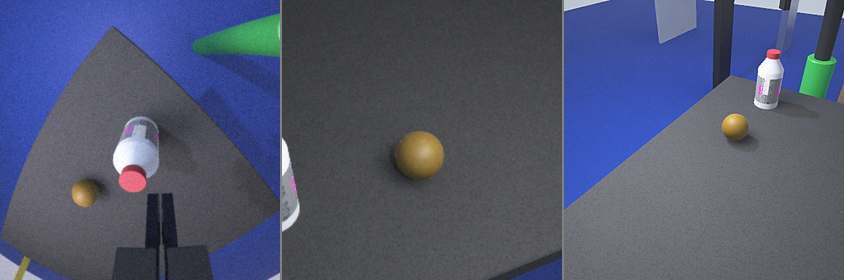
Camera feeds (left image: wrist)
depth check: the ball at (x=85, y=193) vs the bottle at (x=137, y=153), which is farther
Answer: the ball
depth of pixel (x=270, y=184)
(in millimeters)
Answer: 1283 mm
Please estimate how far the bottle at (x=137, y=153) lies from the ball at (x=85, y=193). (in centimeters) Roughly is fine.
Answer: 18 cm
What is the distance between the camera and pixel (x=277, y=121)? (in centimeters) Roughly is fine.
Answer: 104 cm
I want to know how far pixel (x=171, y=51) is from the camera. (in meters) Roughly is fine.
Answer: 0.94 m
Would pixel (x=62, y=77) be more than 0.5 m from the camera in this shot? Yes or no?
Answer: yes
